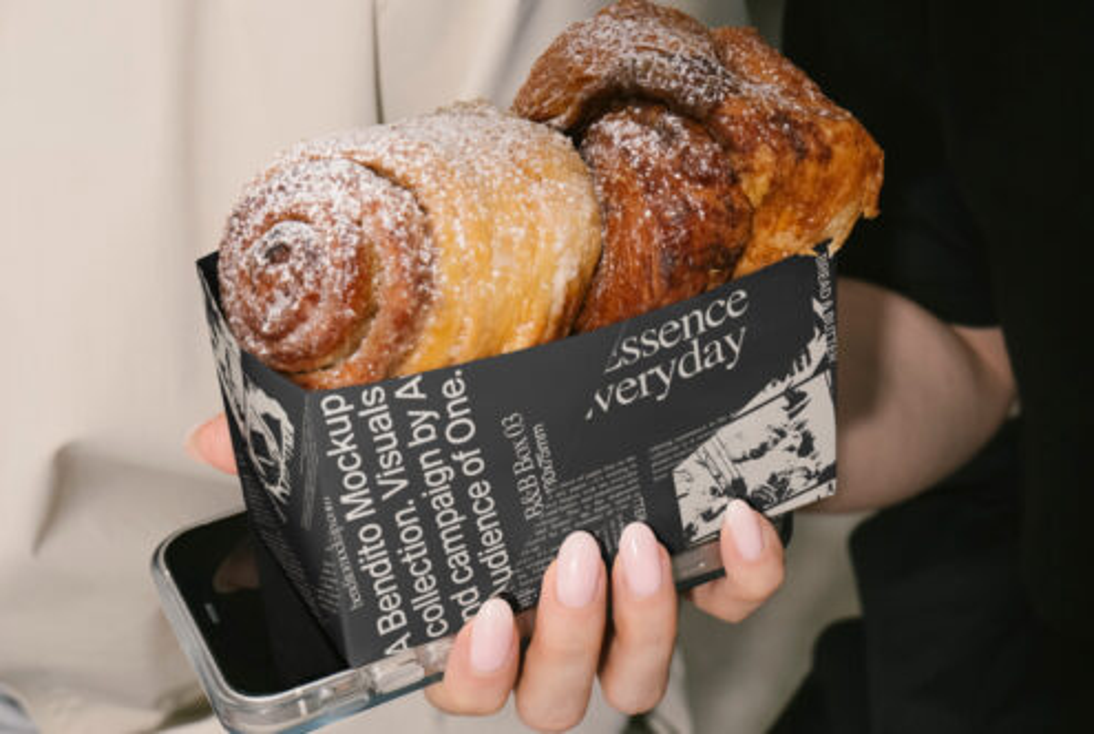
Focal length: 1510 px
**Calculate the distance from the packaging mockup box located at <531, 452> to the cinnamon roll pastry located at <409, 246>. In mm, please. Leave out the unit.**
56

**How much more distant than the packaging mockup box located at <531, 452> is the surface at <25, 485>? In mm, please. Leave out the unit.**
100

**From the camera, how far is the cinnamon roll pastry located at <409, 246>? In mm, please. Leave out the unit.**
324

